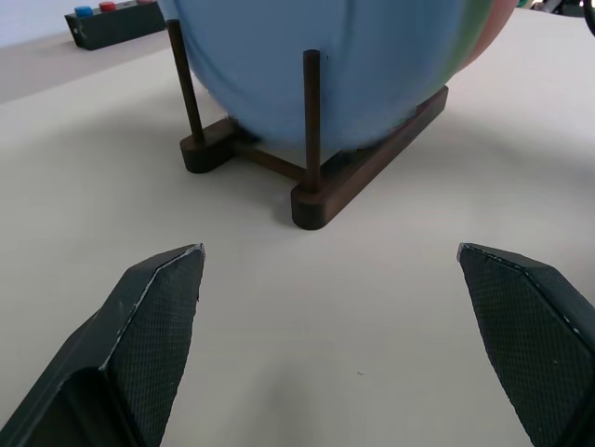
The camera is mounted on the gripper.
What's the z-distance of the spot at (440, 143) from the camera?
about 29.2 centimetres
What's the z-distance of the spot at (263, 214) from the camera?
about 23.2 centimetres
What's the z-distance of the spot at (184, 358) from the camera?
about 8.6 centimetres
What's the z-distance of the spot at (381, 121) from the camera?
about 20.5 centimetres
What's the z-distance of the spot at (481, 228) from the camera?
about 21.6 centimetres
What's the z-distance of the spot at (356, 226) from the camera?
about 22.2 centimetres
